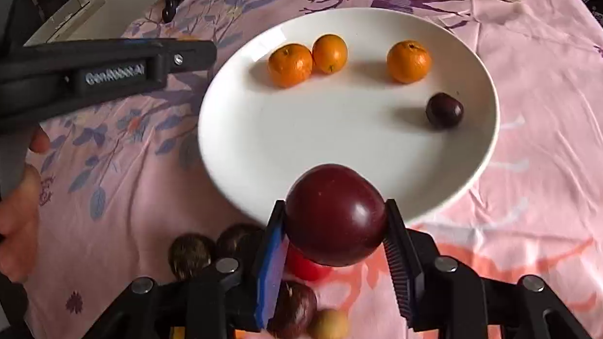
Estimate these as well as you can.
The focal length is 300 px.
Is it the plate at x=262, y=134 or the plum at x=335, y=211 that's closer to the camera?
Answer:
The plum
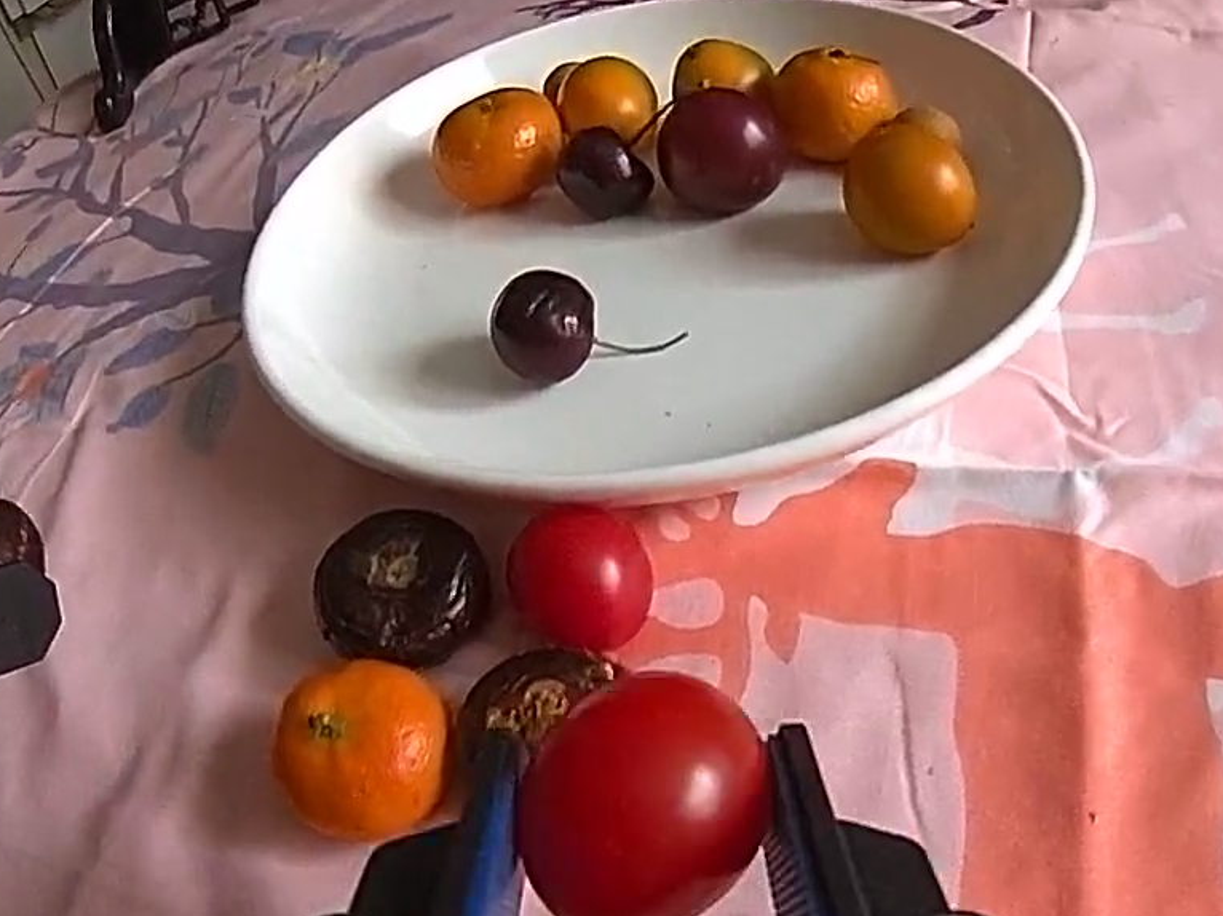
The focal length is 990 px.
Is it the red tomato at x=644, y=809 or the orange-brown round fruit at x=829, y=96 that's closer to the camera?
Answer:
The red tomato
